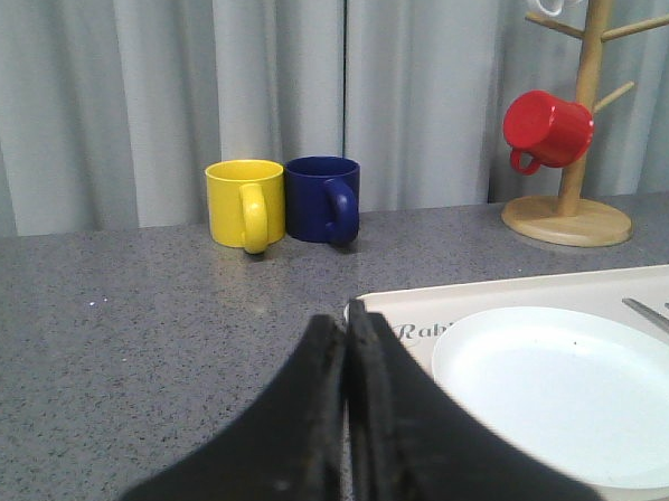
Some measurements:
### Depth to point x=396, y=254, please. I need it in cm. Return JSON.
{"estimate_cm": 60.4}

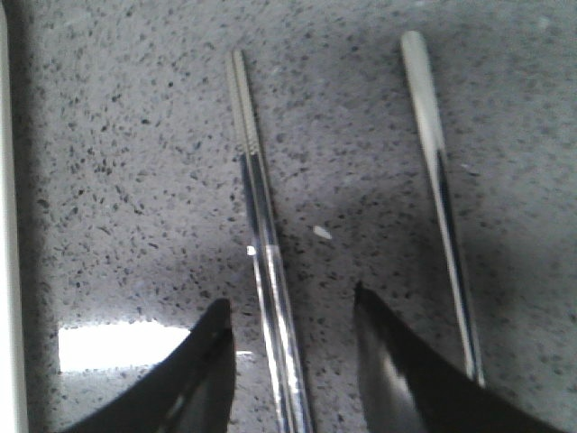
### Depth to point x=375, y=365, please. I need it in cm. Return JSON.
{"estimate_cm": 9.5}

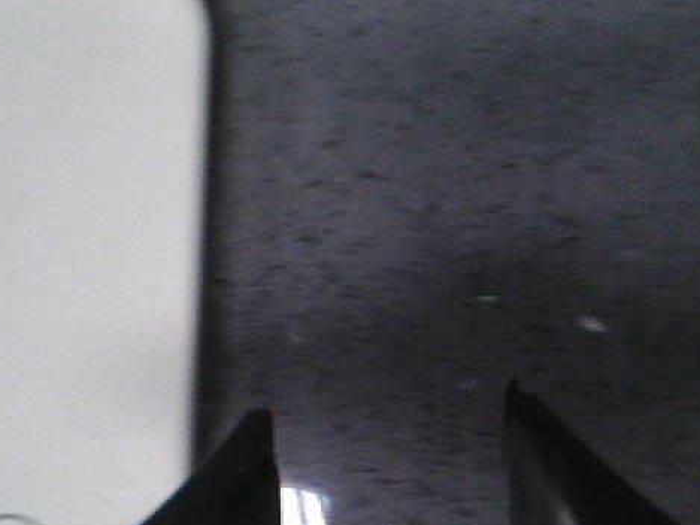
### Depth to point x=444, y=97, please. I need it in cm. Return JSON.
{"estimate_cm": 21.3}

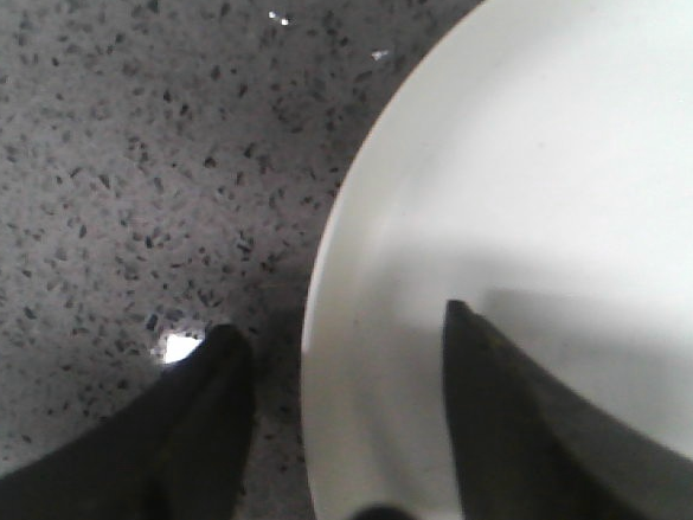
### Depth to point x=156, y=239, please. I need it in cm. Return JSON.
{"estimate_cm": 13.2}

